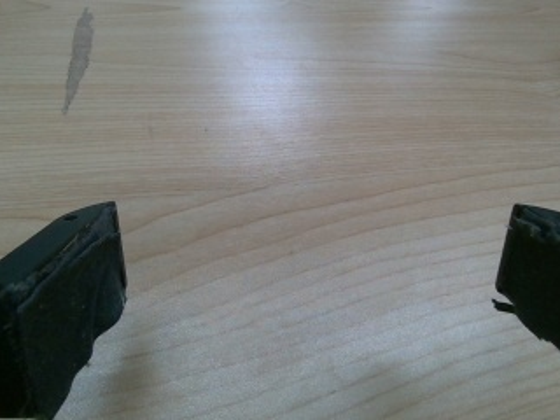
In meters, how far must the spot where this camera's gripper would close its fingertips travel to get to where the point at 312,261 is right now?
0.019

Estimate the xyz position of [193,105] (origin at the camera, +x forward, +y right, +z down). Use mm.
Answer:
(170, -39, -47)

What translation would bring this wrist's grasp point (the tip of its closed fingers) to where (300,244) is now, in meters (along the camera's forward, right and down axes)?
(0.019, 0.000, 0.004)

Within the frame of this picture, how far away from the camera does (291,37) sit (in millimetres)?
219

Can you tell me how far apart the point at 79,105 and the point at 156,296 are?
3.82 inches

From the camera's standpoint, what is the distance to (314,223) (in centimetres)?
13.9

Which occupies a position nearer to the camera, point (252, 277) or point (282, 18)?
point (252, 277)

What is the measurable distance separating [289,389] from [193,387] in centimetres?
2.6

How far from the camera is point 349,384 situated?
10.6 centimetres

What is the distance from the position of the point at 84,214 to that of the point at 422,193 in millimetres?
127

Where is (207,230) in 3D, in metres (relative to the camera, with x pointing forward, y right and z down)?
(0.131, -0.025, 0.007)

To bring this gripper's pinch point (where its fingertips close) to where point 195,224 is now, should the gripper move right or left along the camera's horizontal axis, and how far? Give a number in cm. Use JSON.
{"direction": "left", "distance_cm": 3.7}

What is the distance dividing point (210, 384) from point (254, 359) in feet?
0.044

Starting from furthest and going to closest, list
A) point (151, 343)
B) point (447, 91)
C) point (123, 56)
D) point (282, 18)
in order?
point (282, 18)
point (447, 91)
point (123, 56)
point (151, 343)

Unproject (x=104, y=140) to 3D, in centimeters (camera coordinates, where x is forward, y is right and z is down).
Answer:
(14.9, -7.0, -2.8)

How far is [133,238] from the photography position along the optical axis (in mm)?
124

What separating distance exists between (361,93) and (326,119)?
0.103ft

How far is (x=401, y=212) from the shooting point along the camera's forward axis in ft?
0.487

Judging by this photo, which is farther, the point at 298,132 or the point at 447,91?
the point at 447,91

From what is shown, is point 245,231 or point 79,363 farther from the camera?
point 245,231

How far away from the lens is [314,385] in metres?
0.105

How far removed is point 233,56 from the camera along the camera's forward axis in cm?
19.9

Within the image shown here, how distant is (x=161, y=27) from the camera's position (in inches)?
8.15

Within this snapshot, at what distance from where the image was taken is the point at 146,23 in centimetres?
20.7

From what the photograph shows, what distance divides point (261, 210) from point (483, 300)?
0.082 meters

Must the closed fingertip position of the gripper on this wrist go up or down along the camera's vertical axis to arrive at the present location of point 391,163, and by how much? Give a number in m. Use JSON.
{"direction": "up", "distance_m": 0.028}

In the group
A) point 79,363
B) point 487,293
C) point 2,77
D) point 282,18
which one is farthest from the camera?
point 282,18
